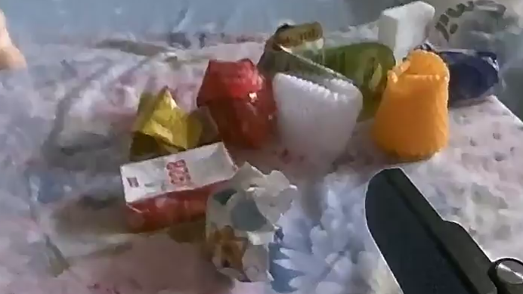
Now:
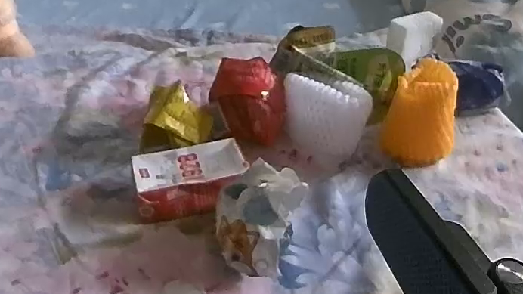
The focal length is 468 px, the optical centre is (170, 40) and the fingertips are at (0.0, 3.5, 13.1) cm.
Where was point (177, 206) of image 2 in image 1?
[167, 214]
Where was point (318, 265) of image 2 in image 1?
[311, 267]
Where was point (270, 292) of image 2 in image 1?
out of view
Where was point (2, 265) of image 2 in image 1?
out of view
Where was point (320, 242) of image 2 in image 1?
[313, 244]
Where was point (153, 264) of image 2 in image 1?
[144, 273]
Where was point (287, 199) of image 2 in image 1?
[276, 203]
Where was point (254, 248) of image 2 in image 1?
[243, 254]
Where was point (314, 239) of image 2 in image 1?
[306, 240]
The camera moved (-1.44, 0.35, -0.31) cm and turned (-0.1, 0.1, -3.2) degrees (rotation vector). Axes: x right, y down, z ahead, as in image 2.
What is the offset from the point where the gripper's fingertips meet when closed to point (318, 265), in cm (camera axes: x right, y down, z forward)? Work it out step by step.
Match in image 1: (311, 267)
Lens distortion: too large to triangulate
Depth by eye ≈ 26.8 cm
Right of the camera ≈ 9.6 cm
Down from the camera ≈ 14.6 cm
Offset = (right, down, depth) − fingertips = (9.6, 14.6, 26.8) − (0.0, 3.5, 13.1) = (9.6, 11.1, 13.7) cm
Would closing now pinch that exact spot? no
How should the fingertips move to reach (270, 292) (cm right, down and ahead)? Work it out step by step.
Match in image 1: out of view, so can't triangulate
Depth by eye ≈ 25.4 cm
Right of the camera ≈ 6.1 cm
Down from the camera ≈ 15.5 cm
Offset = (right, down, depth) − fingertips = (6.1, 15.5, 25.4) − (0.0, 3.5, 13.1) = (6.1, 12.0, 12.3) cm
Would closing now pinch that exact spot? no
